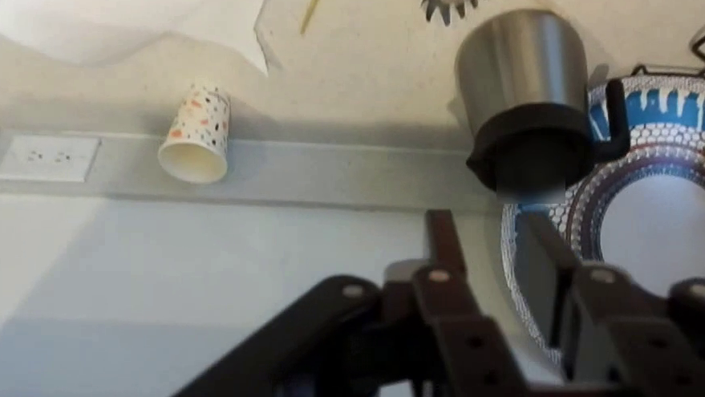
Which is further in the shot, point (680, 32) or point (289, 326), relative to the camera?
point (680, 32)

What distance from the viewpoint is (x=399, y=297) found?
12.5cm

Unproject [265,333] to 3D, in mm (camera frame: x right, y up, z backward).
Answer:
(-16, -25, -110)

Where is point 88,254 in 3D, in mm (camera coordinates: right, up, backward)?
(-358, -76, -819)

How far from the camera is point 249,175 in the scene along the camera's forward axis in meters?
0.881

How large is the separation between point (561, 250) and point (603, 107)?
634mm

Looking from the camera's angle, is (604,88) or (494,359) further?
(604,88)

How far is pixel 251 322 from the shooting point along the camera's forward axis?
763mm

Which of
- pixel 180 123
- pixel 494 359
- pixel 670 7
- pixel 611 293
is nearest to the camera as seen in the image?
pixel 494 359

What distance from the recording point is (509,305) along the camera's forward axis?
78.2 cm

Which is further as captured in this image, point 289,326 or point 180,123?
point 180,123

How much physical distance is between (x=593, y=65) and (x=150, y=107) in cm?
62.3

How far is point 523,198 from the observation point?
2.260 ft

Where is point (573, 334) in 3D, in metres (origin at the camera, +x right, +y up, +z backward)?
(0.050, -0.031, -0.132)

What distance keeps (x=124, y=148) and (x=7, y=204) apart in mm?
174

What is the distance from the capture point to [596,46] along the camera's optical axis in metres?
0.732

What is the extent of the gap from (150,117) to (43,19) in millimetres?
231

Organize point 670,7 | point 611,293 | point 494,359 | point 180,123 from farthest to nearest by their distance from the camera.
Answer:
point 180,123
point 670,7
point 611,293
point 494,359

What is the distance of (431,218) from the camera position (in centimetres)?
16.1

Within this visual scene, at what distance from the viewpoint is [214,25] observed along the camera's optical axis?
2.395 feet

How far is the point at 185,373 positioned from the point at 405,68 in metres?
0.475

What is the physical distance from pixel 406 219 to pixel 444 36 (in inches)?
10.32

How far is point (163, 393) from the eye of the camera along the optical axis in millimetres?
718
